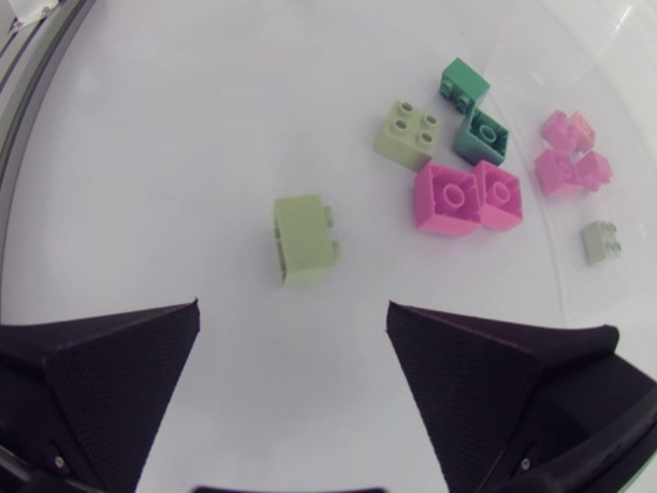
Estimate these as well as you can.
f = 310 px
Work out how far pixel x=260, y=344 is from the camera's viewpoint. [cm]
Depth: 13.3 centimeters.
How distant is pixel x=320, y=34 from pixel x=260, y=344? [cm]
My estimate is 22.9 centimeters.
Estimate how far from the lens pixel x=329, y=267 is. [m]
The camera is 0.120 meters from pixel x=329, y=267.
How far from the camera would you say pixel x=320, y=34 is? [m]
0.209 meters.
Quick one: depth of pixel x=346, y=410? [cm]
Looks like 13.1 centimeters.
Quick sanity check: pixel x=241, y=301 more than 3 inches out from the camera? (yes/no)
Yes
